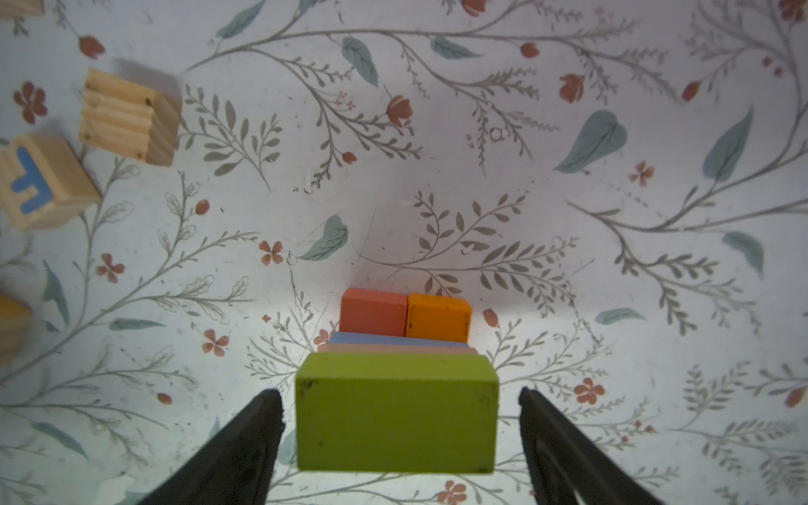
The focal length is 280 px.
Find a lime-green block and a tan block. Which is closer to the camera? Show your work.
Lime-green block: at (391, 413), depth ≈ 8.2 cm
Tan block: at (130, 116), depth ≈ 11.9 cm
Depths: 8.2 < 11.9
Closer: lime-green block
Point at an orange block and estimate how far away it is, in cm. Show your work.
Pixel: (439, 316)
Opposite edges: (407, 314), (470, 321)
Span in the image = sqrt((470 - 407)^2 + (321 - 314)^2) = 63 px
Physical span ≈ 2.8 cm
Distance from the camera = focal length * physical span / span in the image = 280 * 2.8 / 63 = 12.4 cm
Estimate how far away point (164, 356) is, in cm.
14.7
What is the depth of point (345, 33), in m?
0.13
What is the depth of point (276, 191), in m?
0.14
